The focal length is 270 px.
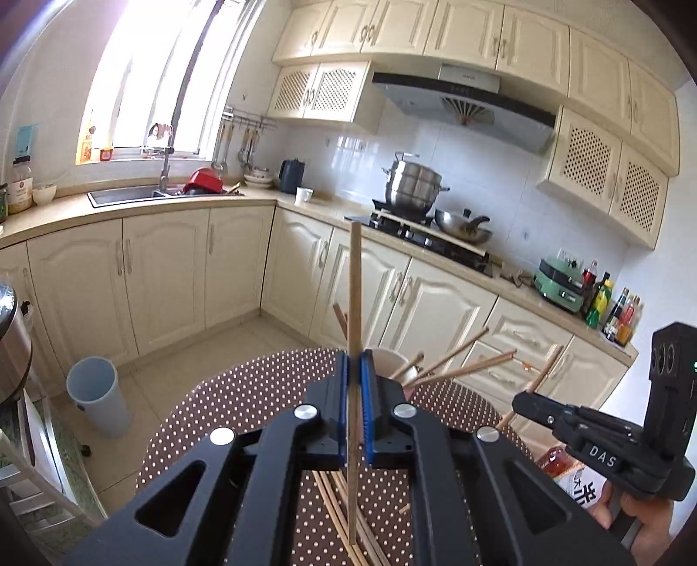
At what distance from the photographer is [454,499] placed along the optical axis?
4.1 centimetres

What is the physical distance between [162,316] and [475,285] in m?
1.417

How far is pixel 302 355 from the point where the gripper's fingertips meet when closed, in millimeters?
349

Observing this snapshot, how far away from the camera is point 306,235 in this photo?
1.384 m

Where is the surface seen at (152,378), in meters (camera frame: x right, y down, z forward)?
(-0.943, 0.414, 0.969)

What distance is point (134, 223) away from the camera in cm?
74.9

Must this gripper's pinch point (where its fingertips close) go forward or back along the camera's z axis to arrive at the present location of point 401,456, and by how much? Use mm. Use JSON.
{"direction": "back", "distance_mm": 68}

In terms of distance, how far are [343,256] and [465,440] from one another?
126.4cm

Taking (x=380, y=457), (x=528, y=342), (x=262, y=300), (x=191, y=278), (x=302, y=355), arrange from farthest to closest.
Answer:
(x=262, y=300), (x=191, y=278), (x=528, y=342), (x=302, y=355), (x=380, y=457)

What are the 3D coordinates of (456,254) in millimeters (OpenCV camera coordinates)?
(507, -176, 1211)

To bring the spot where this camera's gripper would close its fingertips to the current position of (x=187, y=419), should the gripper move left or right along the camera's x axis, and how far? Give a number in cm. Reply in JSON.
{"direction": "left", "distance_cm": 21.1}

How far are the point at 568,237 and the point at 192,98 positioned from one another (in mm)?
2498

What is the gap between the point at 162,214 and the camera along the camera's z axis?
2.782 feet

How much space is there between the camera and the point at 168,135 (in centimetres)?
97.9

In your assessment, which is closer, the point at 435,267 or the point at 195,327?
the point at 435,267

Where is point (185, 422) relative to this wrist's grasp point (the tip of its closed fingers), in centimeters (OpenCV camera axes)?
(-21.1, 13.3, 13.5)

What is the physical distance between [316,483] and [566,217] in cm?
173.9

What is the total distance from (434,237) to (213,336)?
1.317m

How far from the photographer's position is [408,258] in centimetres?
114.6

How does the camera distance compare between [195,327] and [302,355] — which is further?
[195,327]

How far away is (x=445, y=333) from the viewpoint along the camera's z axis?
1.144 metres

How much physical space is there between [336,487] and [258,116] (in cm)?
210.7

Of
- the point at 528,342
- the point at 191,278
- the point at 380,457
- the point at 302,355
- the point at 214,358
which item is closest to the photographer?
the point at 380,457

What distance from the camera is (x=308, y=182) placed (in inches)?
77.80

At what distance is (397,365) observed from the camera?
343 millimetres

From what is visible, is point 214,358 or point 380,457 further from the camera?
point 214,358

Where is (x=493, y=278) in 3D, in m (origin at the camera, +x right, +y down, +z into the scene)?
(0.625, -0.058, 1.053)
